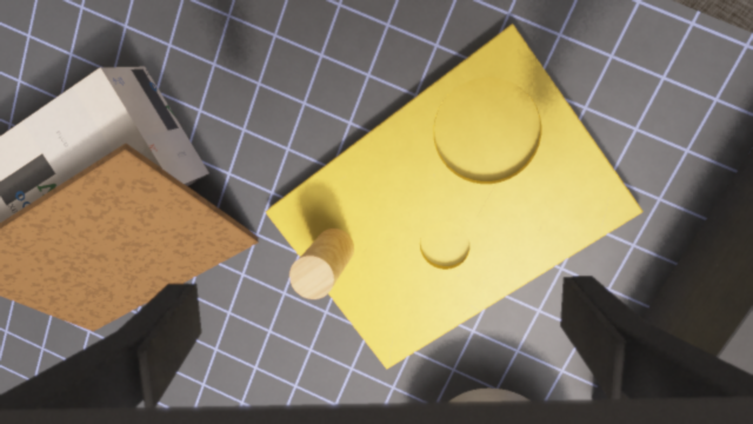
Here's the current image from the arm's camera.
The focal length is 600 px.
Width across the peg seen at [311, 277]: 0.7 inches
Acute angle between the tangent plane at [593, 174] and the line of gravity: 90 deg
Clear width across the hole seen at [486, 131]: 1.6 inches
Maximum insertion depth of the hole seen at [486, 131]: 0.2 inches
